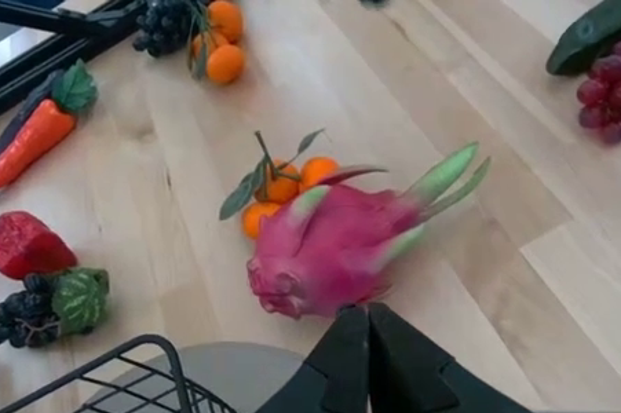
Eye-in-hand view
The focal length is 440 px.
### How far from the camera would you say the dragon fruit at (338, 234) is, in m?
0.292 meters

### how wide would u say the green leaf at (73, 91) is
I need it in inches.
2.0 inches

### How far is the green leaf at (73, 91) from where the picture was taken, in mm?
531 millimeters

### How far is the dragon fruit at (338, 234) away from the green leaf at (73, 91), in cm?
43.2 centimeters

